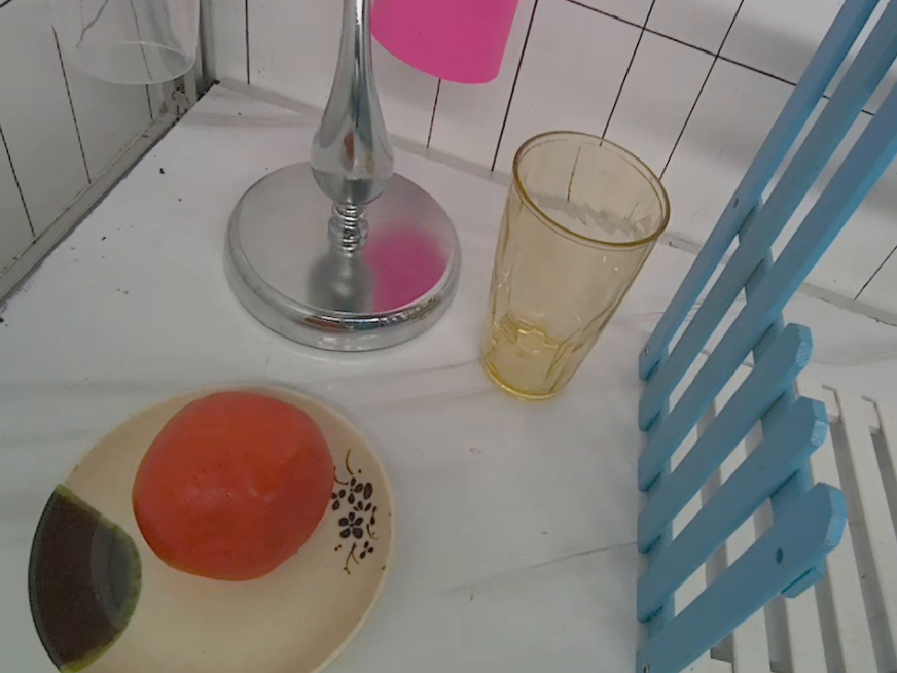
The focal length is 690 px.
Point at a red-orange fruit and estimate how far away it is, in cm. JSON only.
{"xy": [231, 483], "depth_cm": 28.1}
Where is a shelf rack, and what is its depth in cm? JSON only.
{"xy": [862, 66], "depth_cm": 27.5}
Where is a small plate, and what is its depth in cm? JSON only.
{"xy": [252, 643], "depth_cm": 30.2}
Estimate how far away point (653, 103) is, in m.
0.526
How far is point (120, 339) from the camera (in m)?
0.383
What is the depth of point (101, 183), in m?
0.496
